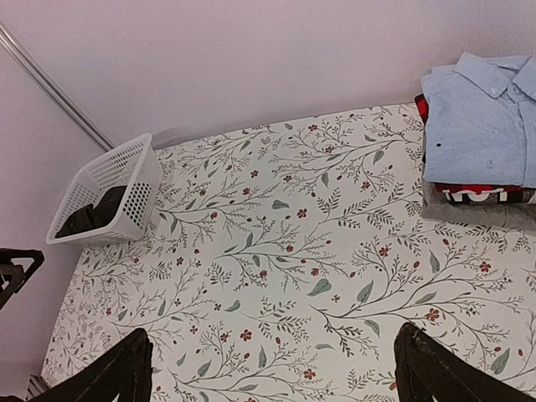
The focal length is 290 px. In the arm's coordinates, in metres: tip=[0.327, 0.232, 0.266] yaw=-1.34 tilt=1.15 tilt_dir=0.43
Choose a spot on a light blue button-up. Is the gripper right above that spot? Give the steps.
Light blue button-up: at (481, 117)
Where the gripper would land: (364, 369)
Gap right in the image ≈ 0.211 m
Gap up in the image ≈ 0.220 m
Image right, in the arm's axes = (cos(yaw), sin(yaw)) = (cos(-1.34), sin(-1.34)) = (0.229, -0.973)
Image up, in the arm's axes = (-sin(yaw), cos(yaw)) = (0.973, 0.229)
Move = gap right · image right + gap up · image up = 0.211 · (0.229, -0.973) + 0.220 · (0.973, 0.229) = (0.262, -0.155) m
Target = tip + move = (0.327, 0.232) + (0.262, -0.155) = (0.589, 0.077) m
Distance to move = √(0.262² + (-0.155)²) = 0.304 m
Lined up (within 0.02 m)? 0.304 ≥ 0.02, so no
